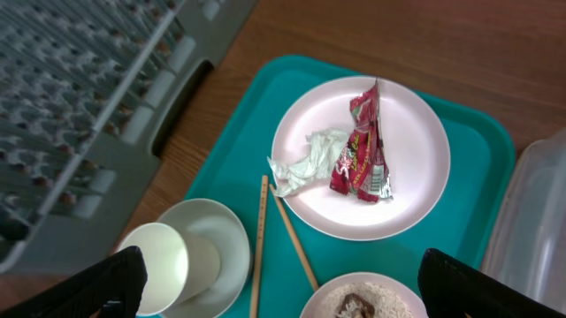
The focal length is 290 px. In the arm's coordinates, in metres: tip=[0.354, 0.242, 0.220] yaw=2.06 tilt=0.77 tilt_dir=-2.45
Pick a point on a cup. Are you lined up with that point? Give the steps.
Cup: at (181, 257)
Where the gripper would land if lowered vertically: (322, 256)
Error right in the image ≈ -0.115 m
Error up in the image ≈ -0.001 m
Image right, in the arm's axes = (cos(yaw), sin(yaw)) = (cos(2.06), sin(2.06)) = (-0.470, 0.883)
Image up, in the arm's axes = (-sin(yaw), cos(yaw)) = (-0.883, -0.470)
Move = error right · image right + error up · image up = -0.115 · (-0.470, 0.883) + (-0.001) · (-0.883, -0.470) = (0.055, -0.101) m
Target = tip + move = (0.354, 0.242) + (0.055, -0.101) = (0.409, 0.141) m
Distance to move = √(0.055² + (-0.101)²) = 0.115 m
Lined up (within 0.02 m)? 0.115 ≥ 0.02, so no
